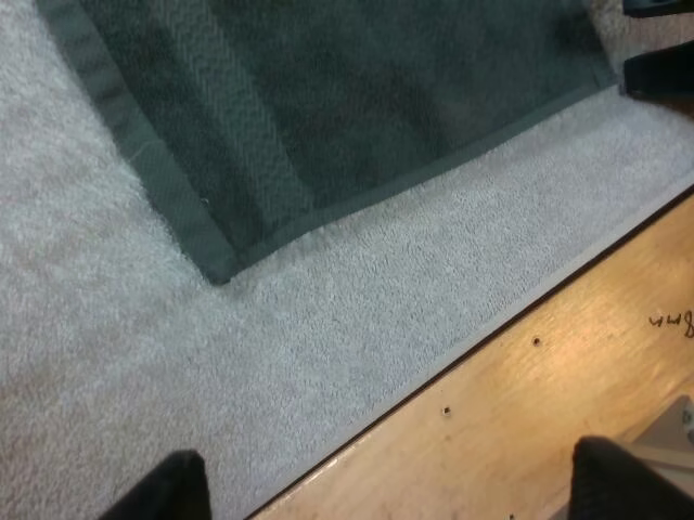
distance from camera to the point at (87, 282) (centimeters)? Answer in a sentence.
Seen from the camera, the point at (87, 282) lies at a depth of 29.3cm.
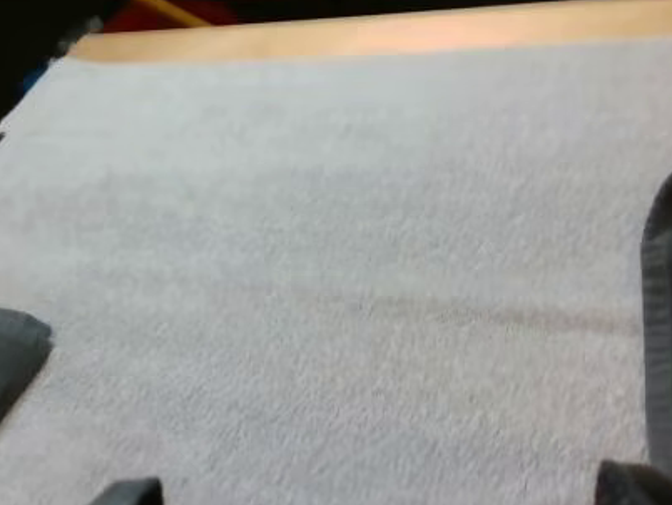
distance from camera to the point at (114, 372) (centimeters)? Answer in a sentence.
Seen from the camera, the point at (114, 372) lies at a depth of 65.7cm.
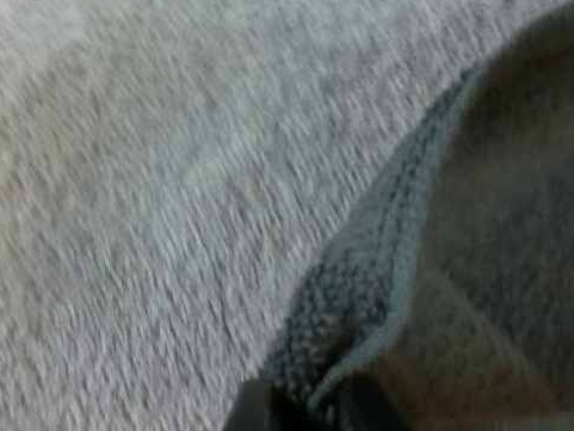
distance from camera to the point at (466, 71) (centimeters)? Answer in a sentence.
Seen from the camera, the point at (466, 71) lies at a depth of 18.9cm.
